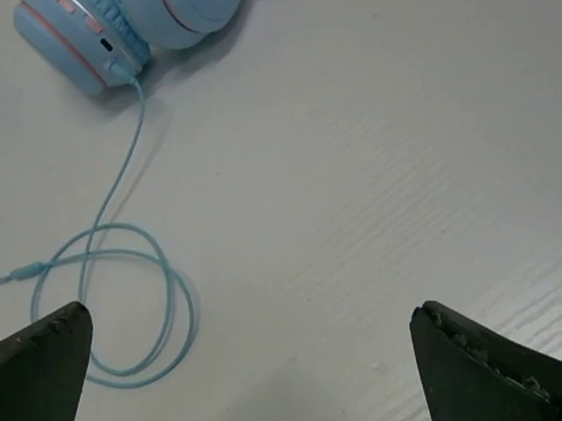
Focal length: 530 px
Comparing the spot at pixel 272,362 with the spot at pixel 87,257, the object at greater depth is the spot at pixel 87,257.
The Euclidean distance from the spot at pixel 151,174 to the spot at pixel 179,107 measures 5 cm.
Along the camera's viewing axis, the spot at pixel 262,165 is 28 cm out.
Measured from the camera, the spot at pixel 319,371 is 23 cm away.
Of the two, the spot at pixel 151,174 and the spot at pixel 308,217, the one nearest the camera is the spot at pixel 308,217.
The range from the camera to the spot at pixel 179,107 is 32 cm.
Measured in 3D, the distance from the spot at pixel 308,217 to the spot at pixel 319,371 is 7 cm.
